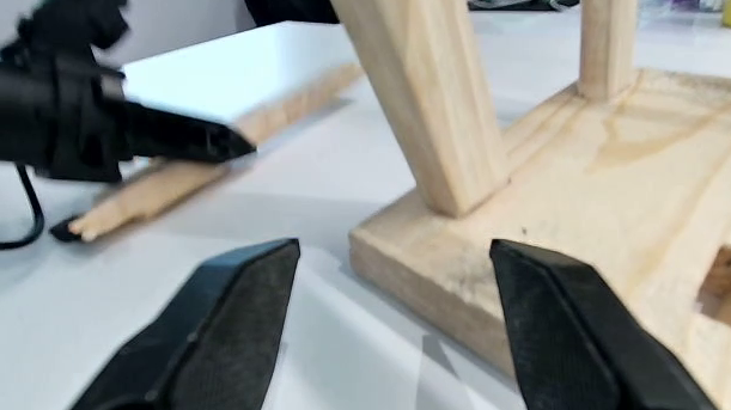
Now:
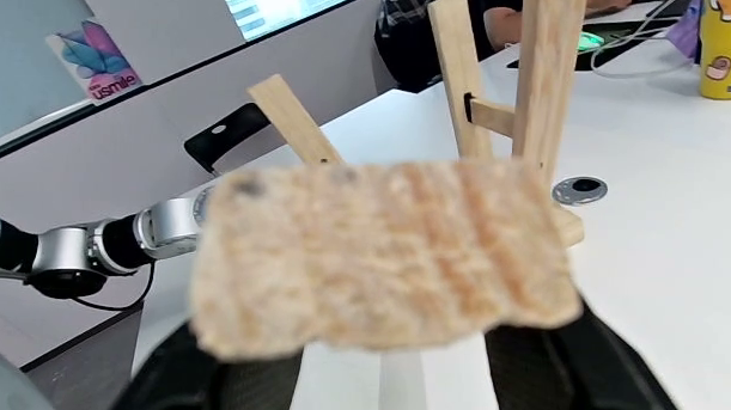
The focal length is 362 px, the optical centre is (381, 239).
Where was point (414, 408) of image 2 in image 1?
out of view
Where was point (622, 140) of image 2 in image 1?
[696, 54]
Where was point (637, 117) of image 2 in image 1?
[681, 38]
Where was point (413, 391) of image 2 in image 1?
out of view
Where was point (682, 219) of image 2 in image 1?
out of view
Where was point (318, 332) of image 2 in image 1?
moved
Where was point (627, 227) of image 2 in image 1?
out of view
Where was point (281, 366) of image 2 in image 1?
on the gripper
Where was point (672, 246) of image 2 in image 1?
out of view
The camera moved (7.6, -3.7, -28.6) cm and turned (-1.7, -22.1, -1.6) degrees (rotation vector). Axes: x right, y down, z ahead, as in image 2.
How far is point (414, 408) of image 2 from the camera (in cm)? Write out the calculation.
Match in image 1: out of view, so can't triangulate
Depth ~ 28.8 cm
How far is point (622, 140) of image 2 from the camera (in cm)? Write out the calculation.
Match in image 1: (696, 54)
Lens distortion: small
With the camera's turn undone = (696, 54) rotated by (1.7, 22.1, 1.6) degrees = (1124, -76)
Disparity in x = 1124 - 622 = 502 px
Pixels from centre = 1124 - 381 = 743 px
Depth = (focal length * move right - pixels from centre * move ahead) / disparity = (362 * 7.6 - 743 * (-28.6)) / 502 = (2751.2 - (-21249.8)) / 502 = 24001 / 502 = 47.8 cm
